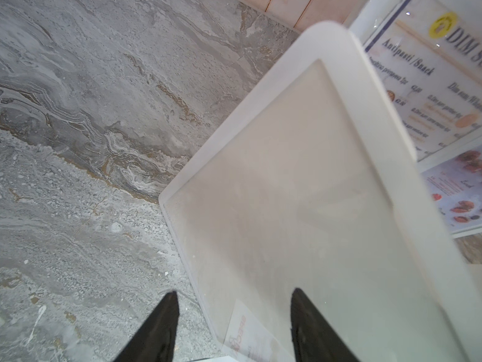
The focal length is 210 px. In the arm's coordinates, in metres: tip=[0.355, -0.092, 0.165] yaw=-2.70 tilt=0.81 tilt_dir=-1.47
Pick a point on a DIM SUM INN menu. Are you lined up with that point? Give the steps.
DIM SUM INN menu: at (452, 82)
Where the gripper would land, going straight down: (193, 269)
Gap right in the picture ~ 0.157 m
Gap up in the picture ~ 0.128 m
Picture right, in the arm's axes = (cos(yaw), sin(yaw)) = (cos(-2.70), sin(-2.70)) = (-0.904, -0.427)
Picture up, in the arm's axes = (-sin(yaw), cos(yaw)) = (0.427, -0.904)
Move = gap right * picture right + gap up * picture up = 0.157 * (-0.904, -0.427) + 0.128 * (0.427, -0.904) = (-0.087, -0.183) m
Goal = tip + move = (0.355, -0.092) + (-0.087, -0.183) = (0.268, -0.275) m
Distance to move = sqrt((-0.087)**2 + (-0.183)**2) = 0.203 m
Lined up (within 0.02 m)? 0.203 >= 0.02, so no
